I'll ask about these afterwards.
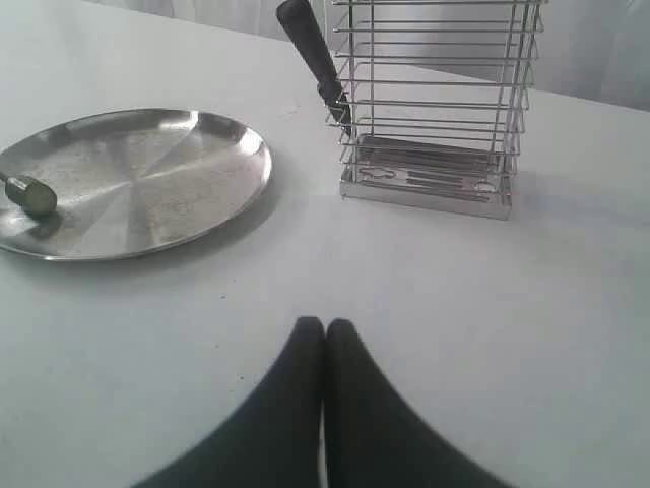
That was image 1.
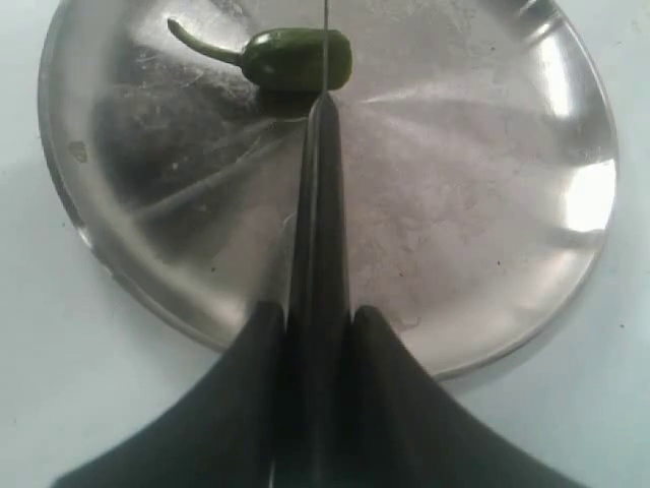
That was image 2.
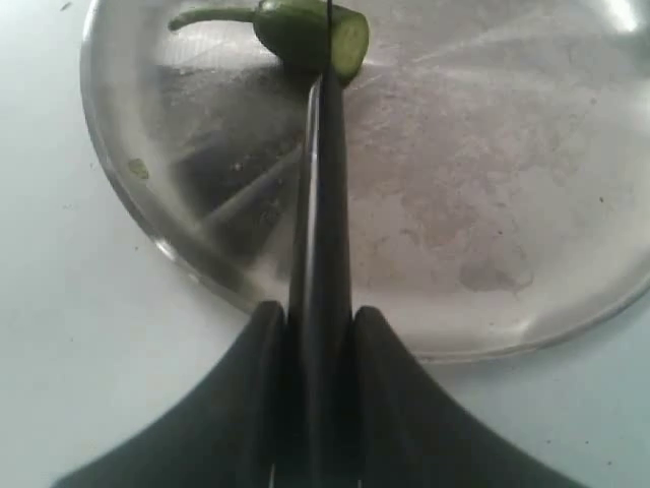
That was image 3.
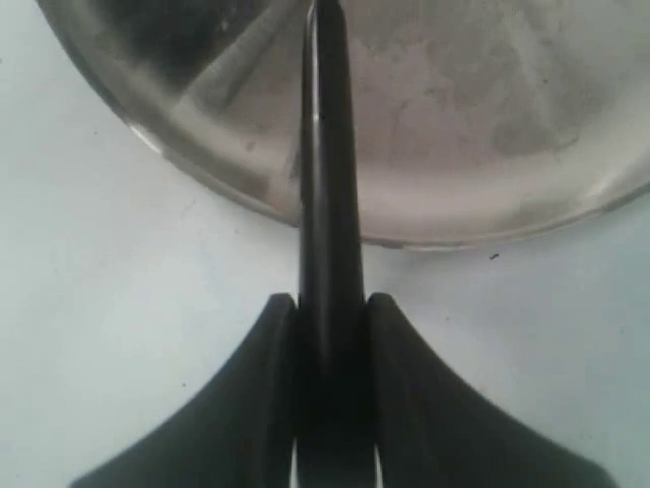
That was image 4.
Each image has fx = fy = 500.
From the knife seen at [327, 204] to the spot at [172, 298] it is 7.5 centimetres.
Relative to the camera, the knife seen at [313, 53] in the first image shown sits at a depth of 38.6 centimetres.
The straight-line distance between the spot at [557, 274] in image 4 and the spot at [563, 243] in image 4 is 1.1 centimetres.
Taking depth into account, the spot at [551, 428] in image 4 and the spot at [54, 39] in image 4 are 20.7 centimetres apart.
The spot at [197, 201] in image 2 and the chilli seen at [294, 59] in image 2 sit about 7.2 centimetres from each other.
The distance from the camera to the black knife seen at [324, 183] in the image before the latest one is 13.2 centimetres.
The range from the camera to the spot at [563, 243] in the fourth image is 16.7 centimetres.
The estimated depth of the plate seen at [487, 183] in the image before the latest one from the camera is 19.8 centimetres.
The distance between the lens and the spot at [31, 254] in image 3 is 17.8 centimetres.
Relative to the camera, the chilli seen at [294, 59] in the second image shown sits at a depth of 21.1 centimetres.
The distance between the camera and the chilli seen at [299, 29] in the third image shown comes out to 19.8 centimetres.
